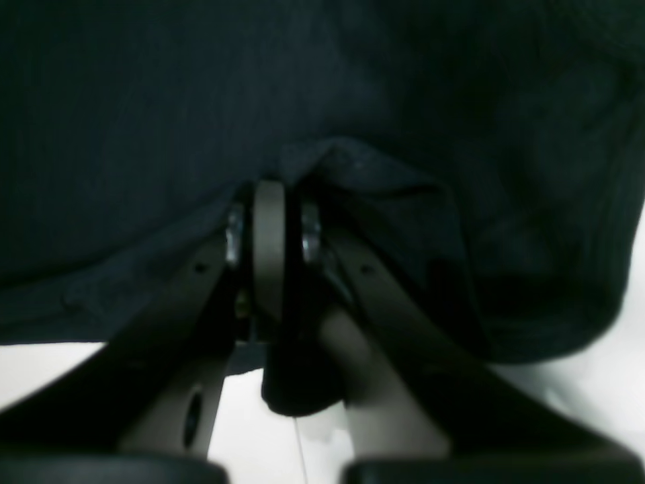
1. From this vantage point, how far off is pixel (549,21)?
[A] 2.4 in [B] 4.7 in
B
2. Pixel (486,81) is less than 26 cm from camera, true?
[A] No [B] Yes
B
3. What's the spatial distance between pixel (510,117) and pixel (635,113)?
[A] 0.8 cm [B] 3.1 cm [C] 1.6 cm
B
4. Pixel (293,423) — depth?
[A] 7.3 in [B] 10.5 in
A
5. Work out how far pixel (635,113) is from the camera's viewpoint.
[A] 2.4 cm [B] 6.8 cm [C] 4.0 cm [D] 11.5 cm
D
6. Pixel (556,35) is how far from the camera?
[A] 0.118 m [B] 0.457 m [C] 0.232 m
A
